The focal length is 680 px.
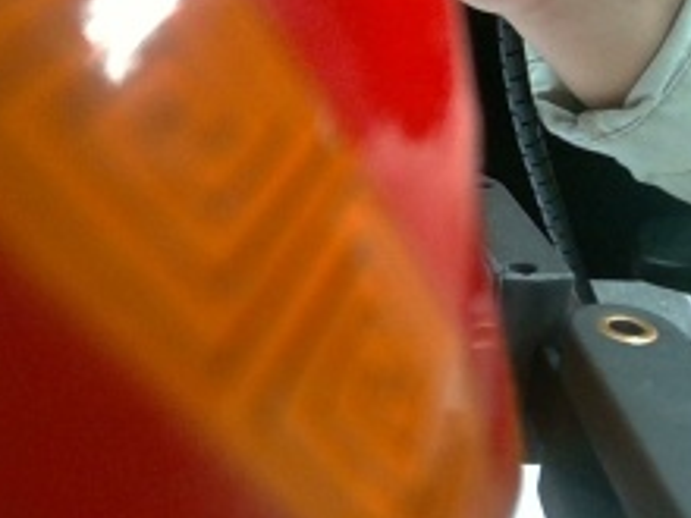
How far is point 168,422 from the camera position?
0.150 ft

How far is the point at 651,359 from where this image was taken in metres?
0.08

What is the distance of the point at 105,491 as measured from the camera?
4.3cm

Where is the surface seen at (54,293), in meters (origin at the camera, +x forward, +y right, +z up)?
(0.041, -0.018, -0.002)

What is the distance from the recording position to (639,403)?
0.07 meters

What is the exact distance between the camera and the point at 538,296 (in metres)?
0.09

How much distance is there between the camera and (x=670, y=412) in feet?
0.22

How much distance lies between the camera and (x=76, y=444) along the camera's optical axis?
0.04 meters

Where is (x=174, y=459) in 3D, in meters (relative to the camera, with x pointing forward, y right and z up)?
(0.046, -0.012, -0.014)

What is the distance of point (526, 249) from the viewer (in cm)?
9.4

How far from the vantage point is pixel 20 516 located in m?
0.04
